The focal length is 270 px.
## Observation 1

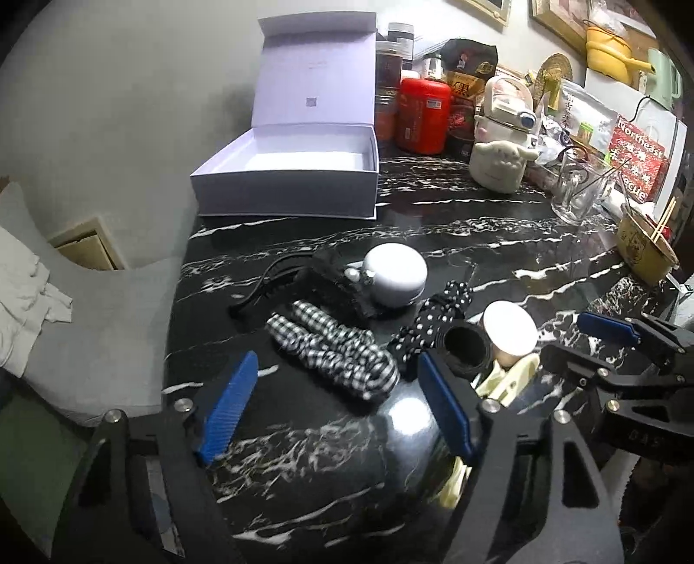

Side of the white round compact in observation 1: right.
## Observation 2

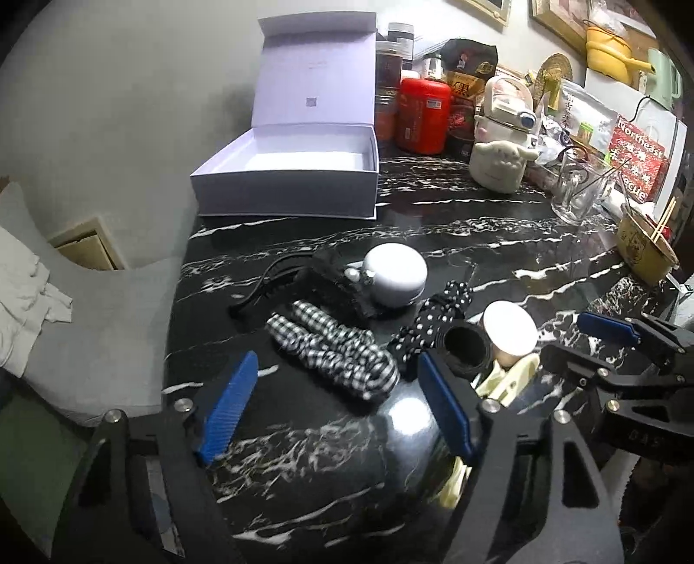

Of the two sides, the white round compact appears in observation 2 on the right.
